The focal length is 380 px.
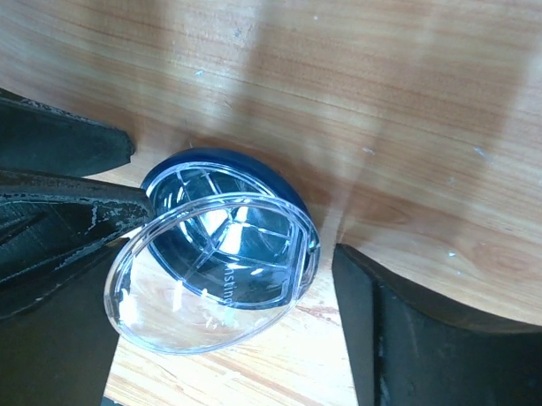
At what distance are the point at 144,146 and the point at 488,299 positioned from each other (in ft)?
0.48

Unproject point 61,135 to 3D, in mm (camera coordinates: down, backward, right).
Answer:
(-25, -136, -78)

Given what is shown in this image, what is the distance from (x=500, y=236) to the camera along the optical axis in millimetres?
131

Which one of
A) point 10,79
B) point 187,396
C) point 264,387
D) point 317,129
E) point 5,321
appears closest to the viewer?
point 5,321

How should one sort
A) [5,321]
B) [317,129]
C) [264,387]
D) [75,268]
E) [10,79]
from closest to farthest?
[5,321], [75,268], [317,129], [10,79], [264,387]

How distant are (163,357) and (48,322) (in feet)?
0.58

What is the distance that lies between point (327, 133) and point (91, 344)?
0.327ft

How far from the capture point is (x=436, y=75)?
111mm

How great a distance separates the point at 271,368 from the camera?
213 mm

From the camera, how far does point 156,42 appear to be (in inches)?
5.11

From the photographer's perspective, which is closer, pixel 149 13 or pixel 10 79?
pixel 149 13

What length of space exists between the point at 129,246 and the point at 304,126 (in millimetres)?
76

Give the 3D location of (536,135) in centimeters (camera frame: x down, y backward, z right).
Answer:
(-1.9, -11.2, 7.5)

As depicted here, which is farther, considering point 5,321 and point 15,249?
point 15,249

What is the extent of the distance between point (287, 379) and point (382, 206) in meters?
0.13

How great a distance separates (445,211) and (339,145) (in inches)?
1.67

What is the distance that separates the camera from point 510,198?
0.12m

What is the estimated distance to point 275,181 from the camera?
0.13 m

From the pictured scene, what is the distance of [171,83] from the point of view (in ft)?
0.45

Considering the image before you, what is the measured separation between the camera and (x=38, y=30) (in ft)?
0.46

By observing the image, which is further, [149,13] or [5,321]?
[149,13]

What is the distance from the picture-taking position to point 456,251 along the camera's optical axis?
0.14 meters

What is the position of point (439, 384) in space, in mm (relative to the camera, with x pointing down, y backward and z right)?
(32, -68, 29)
